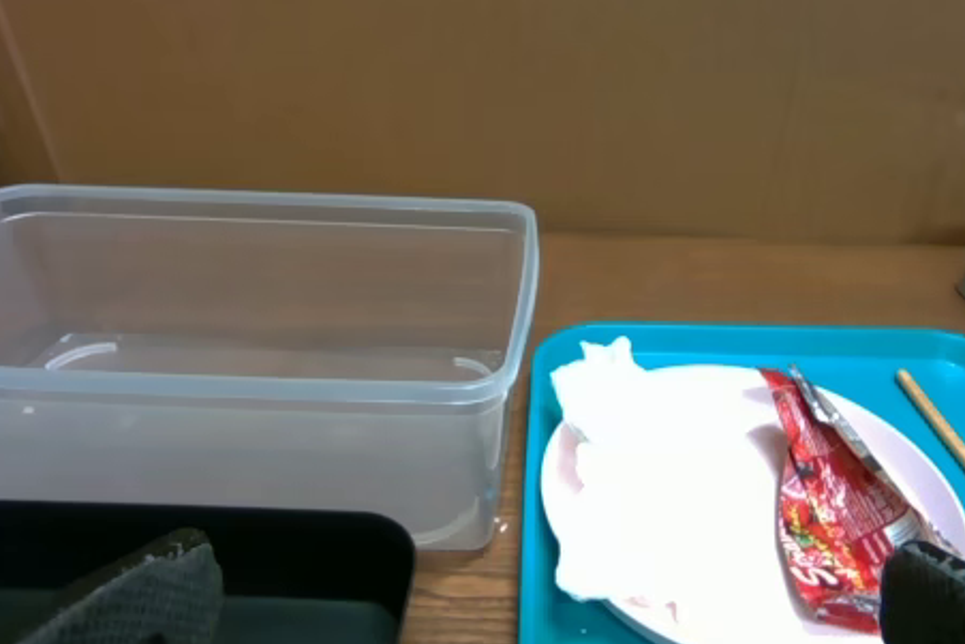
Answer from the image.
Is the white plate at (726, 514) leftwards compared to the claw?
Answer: No.
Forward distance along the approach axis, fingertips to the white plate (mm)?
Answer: 178
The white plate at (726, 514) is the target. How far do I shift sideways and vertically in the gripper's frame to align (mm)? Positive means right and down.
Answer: (80, 148)
